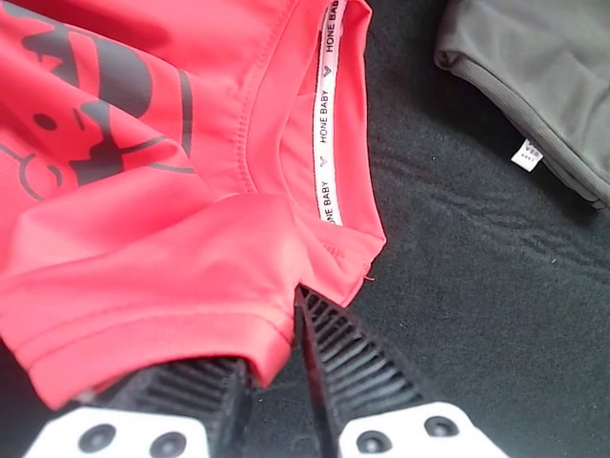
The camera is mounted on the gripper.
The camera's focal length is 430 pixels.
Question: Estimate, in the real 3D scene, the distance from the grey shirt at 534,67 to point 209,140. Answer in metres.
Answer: 0.170 metres.

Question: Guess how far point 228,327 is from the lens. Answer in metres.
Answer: 0.104 metres.

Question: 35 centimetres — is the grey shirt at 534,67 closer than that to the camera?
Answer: Yes.

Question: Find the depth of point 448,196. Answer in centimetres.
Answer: 24.4 centimetres.

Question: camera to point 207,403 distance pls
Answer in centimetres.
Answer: 8.5 centimetres.

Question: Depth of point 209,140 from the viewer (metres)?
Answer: 0.181 metres.

